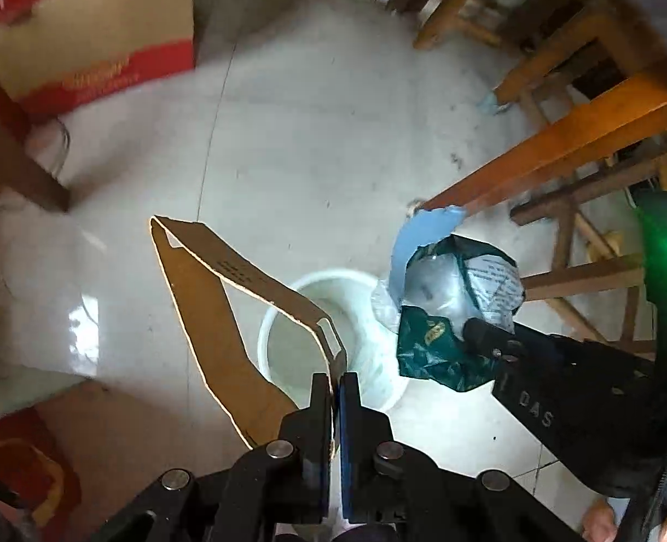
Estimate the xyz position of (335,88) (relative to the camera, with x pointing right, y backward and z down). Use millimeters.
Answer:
(4, -615, -371)

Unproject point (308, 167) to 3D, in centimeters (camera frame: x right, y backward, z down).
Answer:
(-4.3, -56.9, -18.1)

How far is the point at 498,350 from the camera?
14.5 cm

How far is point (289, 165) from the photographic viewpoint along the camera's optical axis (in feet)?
1.83

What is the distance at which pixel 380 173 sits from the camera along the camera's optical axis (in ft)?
1.99

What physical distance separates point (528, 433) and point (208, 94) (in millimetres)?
985

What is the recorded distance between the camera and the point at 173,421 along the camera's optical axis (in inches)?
17.18

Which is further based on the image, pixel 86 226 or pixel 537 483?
pixel 537 483

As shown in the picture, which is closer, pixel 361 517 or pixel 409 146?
pixel 361 517

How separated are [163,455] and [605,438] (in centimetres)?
55.2

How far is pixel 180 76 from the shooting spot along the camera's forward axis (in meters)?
0.53

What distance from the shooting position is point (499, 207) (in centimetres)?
68.2

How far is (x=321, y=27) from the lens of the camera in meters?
0.64

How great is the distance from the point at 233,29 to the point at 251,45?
7.3 centimetres

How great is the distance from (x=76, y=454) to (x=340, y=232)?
0.60 meters

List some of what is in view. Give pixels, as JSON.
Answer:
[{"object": "cardboard strip", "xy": [215, 319]}, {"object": "white bin", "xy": [330, 341]}]

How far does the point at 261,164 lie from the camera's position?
546 mm

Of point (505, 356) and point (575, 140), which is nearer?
point (505, 356)
